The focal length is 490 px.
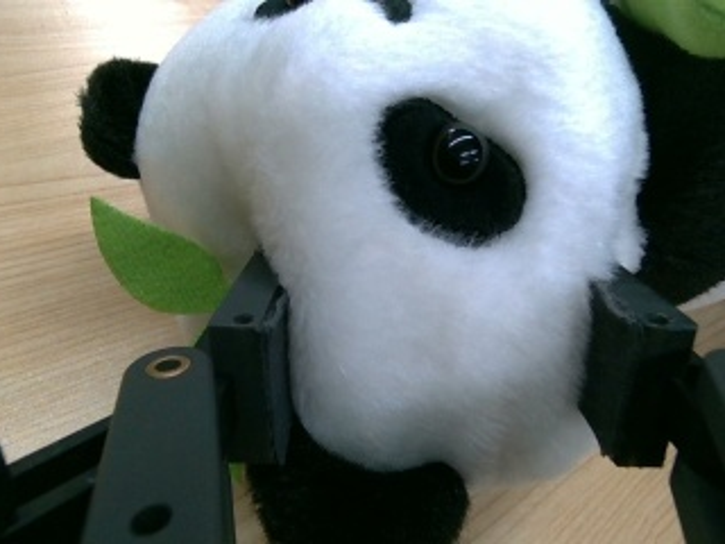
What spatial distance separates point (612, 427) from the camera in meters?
0.071

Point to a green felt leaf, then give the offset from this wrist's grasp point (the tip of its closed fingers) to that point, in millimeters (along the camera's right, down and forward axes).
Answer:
(155, 266), offset (-61, -3, 4)

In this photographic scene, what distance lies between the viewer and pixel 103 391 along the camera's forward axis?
0.136 meters

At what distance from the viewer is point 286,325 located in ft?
0.267

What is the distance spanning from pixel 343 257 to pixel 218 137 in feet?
0.109

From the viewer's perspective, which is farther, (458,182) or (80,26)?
(80,26)

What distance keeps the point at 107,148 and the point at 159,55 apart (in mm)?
131

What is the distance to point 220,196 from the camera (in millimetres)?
94

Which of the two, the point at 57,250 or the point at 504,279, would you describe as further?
the point at 57,250

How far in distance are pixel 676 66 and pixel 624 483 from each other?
128 millimetres

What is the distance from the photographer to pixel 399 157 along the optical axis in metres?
0.075

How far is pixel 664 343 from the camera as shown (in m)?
0.065

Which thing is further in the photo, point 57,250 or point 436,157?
point 57,250

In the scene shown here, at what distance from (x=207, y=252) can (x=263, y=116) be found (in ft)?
0.133

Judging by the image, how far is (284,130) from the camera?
0.247 feet

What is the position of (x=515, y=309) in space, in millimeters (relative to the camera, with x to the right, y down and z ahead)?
(23, 6, 75)

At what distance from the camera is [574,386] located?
0.080 meters

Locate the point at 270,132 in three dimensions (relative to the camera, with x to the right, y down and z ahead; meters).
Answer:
(-0.014, -0.022, 0.077)
